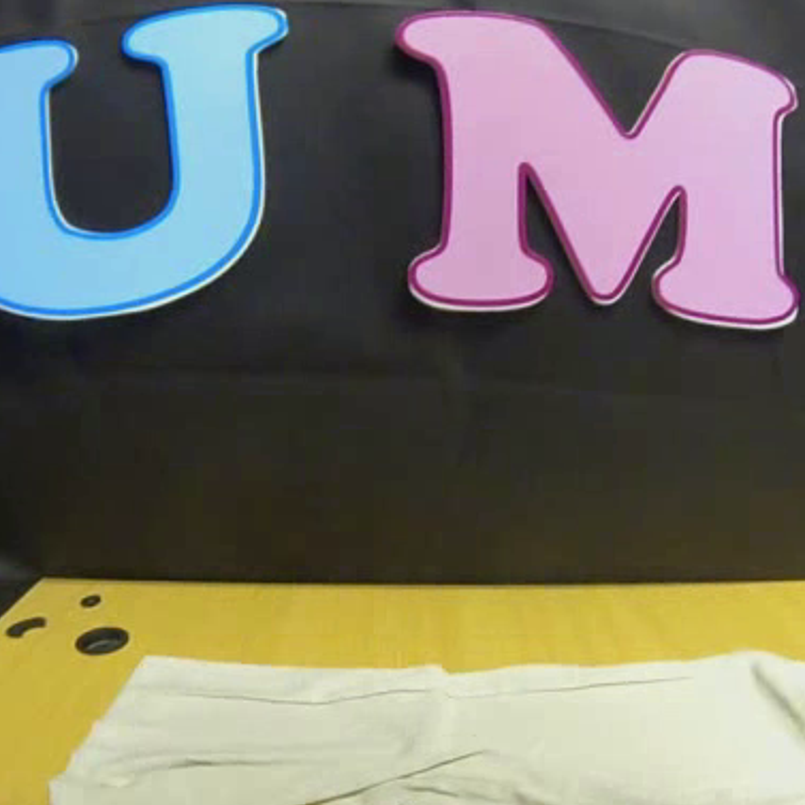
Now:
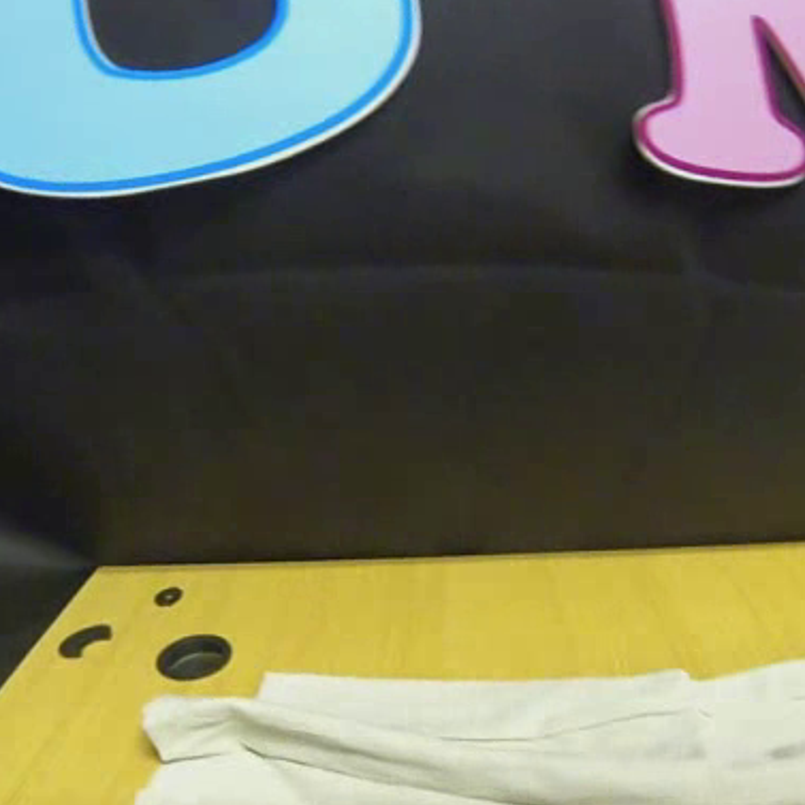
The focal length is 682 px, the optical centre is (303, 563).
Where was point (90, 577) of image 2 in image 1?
[35, 585]
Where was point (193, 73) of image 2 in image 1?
[116, 236]
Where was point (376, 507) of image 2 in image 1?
[239, 541]
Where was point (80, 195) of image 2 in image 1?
[41, 316]
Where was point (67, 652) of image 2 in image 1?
[10, 634]
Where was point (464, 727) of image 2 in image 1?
[267, 691]
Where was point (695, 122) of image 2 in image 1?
[453, 264]
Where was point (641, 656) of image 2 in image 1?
[417, 656]
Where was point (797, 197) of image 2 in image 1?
[540, 314]
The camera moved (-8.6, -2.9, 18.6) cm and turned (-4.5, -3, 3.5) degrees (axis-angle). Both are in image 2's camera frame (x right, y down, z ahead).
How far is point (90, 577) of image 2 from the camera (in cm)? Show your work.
Same point in image 1: (35, 585)
Lens distortion: too large to triangulate
Depth by eye: about 61.2 cm
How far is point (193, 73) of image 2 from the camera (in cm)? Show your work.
Same point in image 1: (116, 236)
Lens distortion: too large to triangulate
Depth by eye: about 27.2 cm
